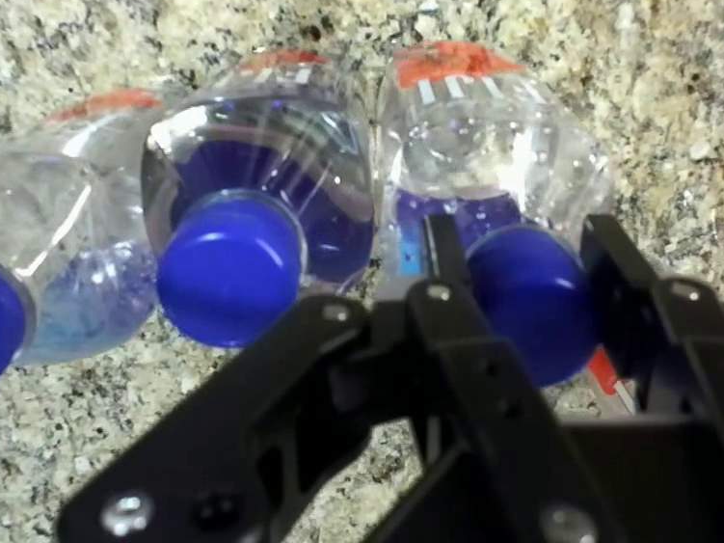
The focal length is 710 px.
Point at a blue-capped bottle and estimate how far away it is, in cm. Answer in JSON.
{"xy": [258, 168], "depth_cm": 17.0}
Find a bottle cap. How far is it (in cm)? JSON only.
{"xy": [232, 266], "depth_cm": 14.7}
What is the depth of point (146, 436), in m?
0.090
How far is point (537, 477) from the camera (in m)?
0.075
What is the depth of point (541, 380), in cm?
15.6
